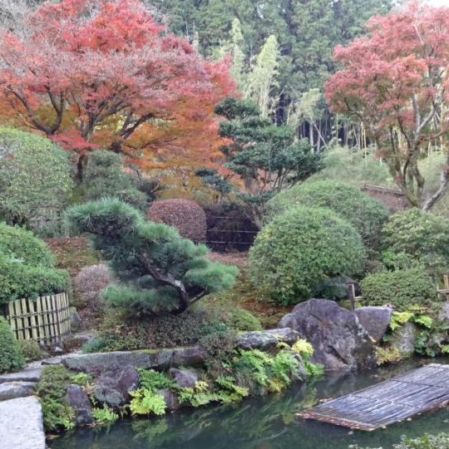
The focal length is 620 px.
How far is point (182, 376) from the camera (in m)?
7.617
